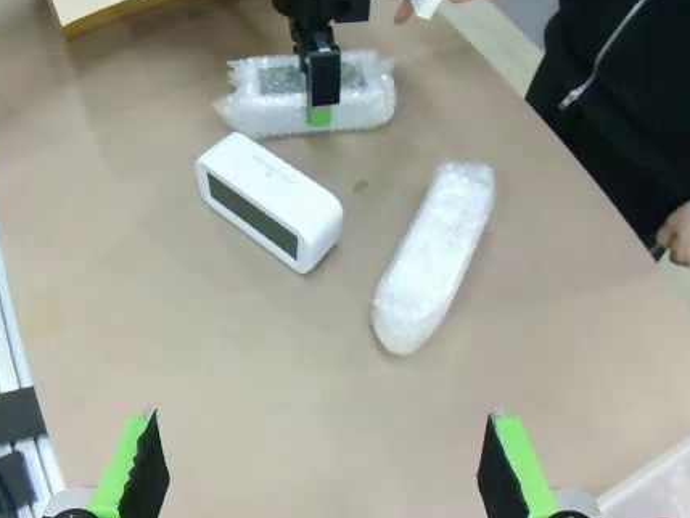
### From this vantage point, how far off is the spot at pixel (293, 240)?
Approx. 48.1 centimeters

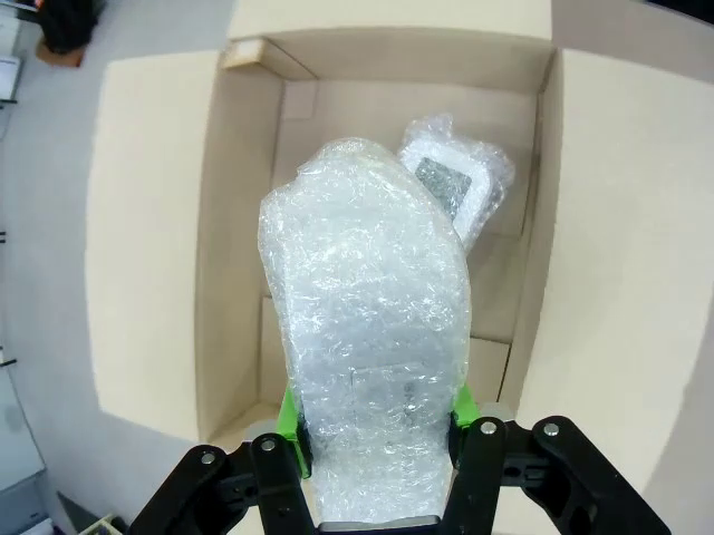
### From this vantage point, how far off is the spot at pixel (482, 369)?
Approx. 34.3 centimeters

